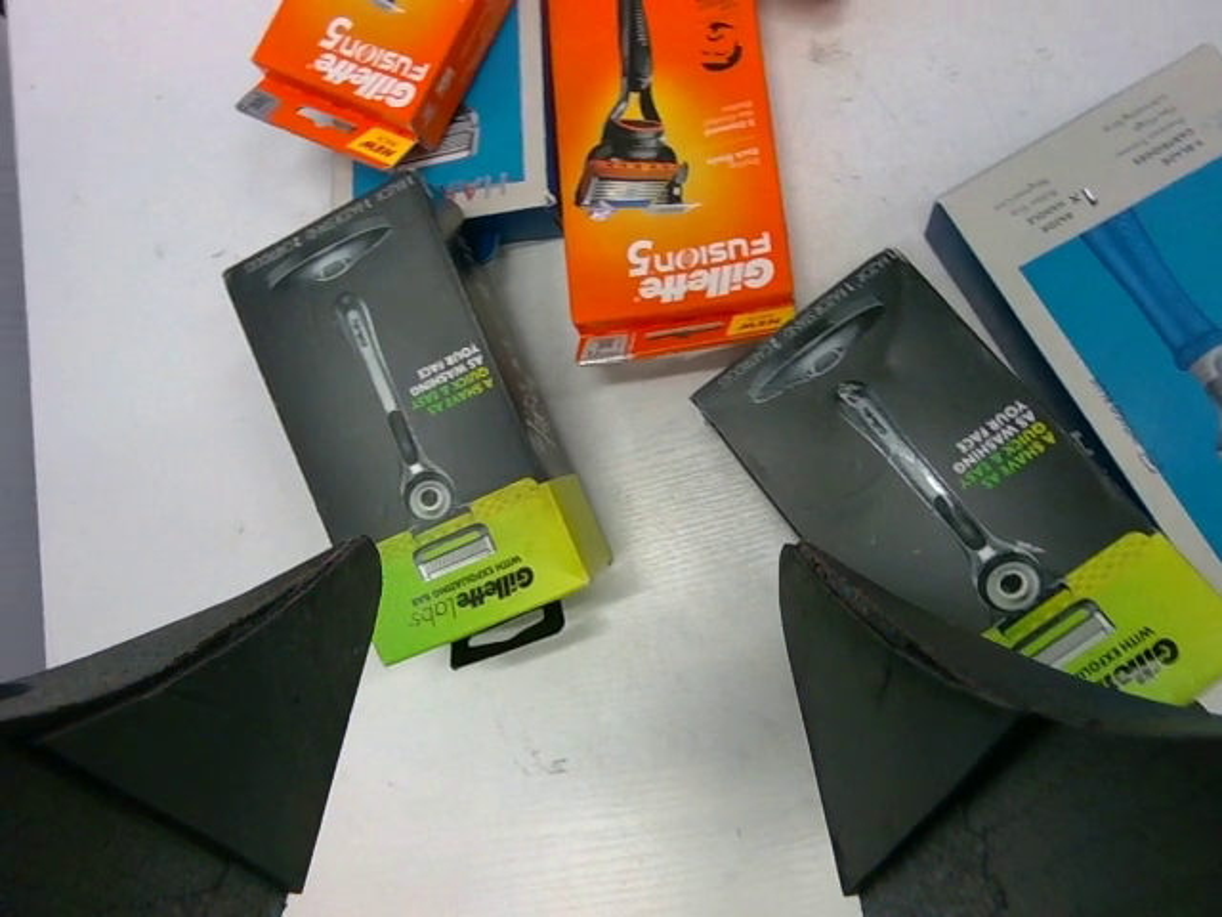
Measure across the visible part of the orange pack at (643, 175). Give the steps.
Actual size ≈ 9.8 cm
Opposite edges: (561, 184), (776, 163)
Size in the image = √((776 - 561)² + (184 - 163)²) = 216 px
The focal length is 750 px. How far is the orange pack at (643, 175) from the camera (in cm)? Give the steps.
Distance = focal length × actual size / size in the image = 750 × 9.8 / 216 = 34.0 cm
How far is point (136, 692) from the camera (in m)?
0.07
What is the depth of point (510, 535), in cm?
29.8
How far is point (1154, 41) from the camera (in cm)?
32.2
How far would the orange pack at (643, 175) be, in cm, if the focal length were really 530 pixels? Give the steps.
Distance = focal length × actual size / size in the image = 530 × 9.8 / 216 = 24.0 cm
